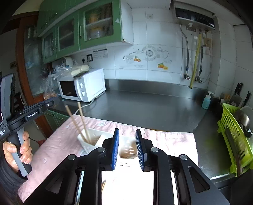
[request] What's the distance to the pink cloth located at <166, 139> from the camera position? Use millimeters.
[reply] Estimated at 433 mm.
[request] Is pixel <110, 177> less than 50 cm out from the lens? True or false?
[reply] true
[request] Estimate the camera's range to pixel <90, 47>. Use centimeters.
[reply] I'd estimate 63.5 cm.
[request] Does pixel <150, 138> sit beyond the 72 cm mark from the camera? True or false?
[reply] false
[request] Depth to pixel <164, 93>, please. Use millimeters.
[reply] It's about 912 mm away.
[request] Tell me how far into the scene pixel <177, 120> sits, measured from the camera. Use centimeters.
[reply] Somewhere near 56.4 cm.
